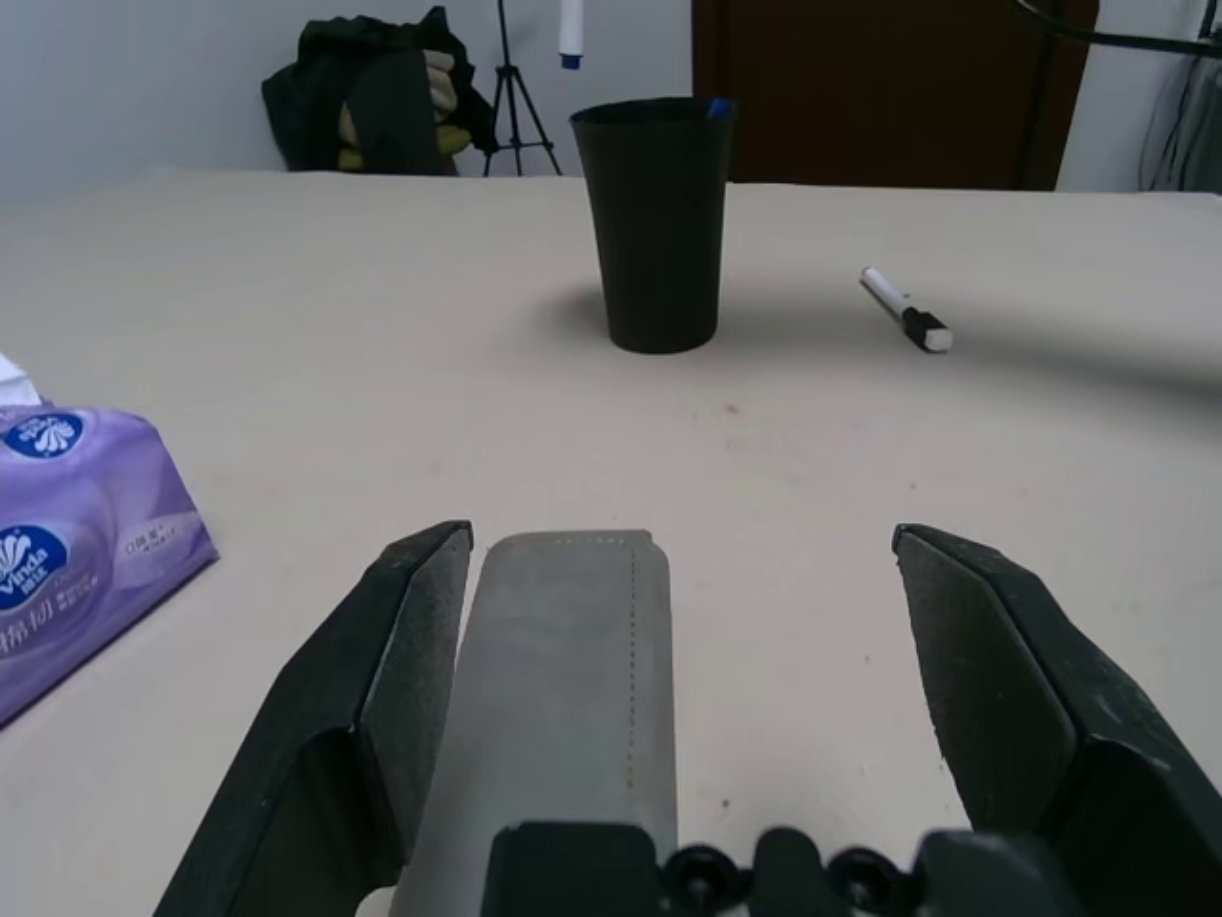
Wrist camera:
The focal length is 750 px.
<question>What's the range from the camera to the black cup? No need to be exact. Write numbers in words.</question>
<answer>thirty-three centimetres</answer>
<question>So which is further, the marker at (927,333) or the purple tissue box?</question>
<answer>the marker</answer>
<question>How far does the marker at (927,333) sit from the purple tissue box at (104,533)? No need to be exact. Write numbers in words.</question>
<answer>thirty-five centimetres</answer>
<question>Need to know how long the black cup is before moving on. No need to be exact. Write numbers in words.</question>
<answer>thirteen centimetres</answer>
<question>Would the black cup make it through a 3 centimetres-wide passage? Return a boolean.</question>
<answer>false</answer>
